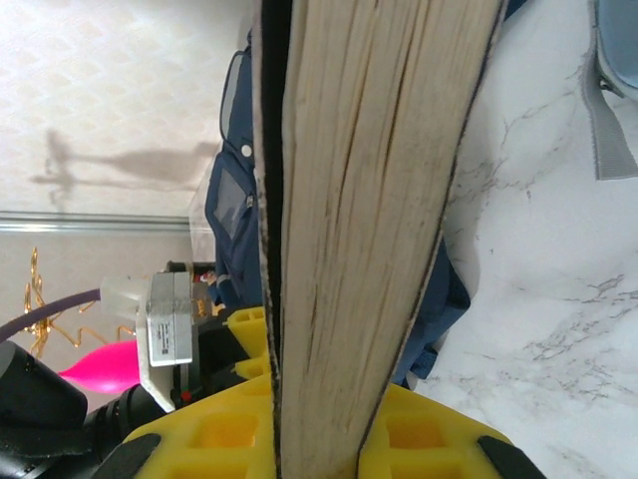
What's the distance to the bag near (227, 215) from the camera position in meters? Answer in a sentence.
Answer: From the lens, the bag near (227, 215) is about 0.569 m away.
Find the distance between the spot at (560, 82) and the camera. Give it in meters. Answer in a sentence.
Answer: Seen from the camera, the spot at (560, 82) lies at a depth of 0.227 m.
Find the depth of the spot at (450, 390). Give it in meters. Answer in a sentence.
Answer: Relative to the camera, the spot at (450, 390) sits at a depth of 0.296 m.
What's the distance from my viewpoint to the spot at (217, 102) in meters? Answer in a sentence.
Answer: The estimated depth of the spot at (217, 102) from the camera is 0.660 m.
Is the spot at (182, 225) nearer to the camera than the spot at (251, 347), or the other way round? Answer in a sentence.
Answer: When the spot at (251, 347) and the spot at (182, 225) are compared by distance to the camera, the closer is the spot at (251, 347).
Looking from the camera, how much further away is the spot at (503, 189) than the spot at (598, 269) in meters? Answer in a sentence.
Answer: Behind the spot at (598, 269), at a greater camera distance, sits the spot at (503, 189), by 0.047 m.
